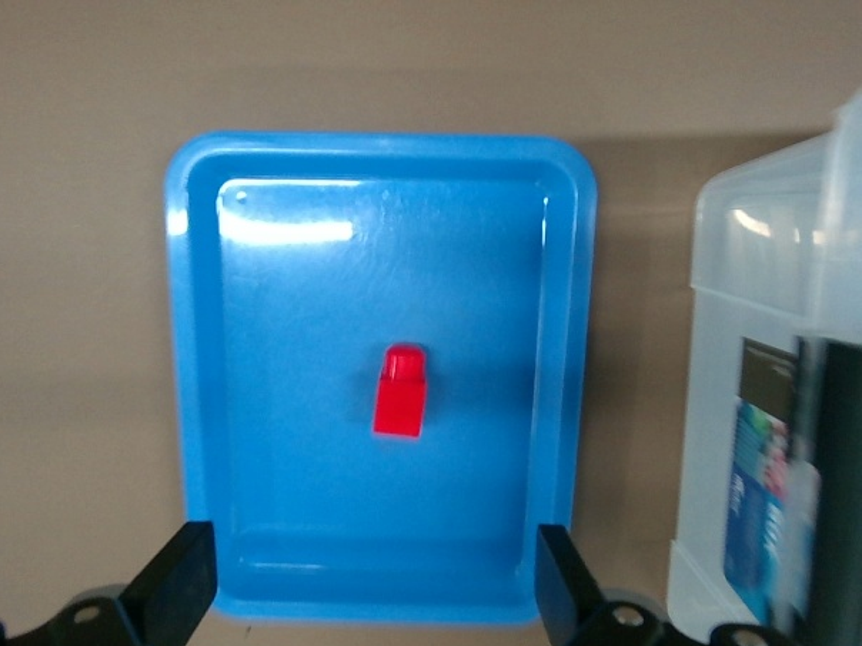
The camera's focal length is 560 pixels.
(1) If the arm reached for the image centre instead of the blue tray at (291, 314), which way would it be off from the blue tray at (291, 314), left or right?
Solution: Right.
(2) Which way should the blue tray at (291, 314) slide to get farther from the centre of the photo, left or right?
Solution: Left.
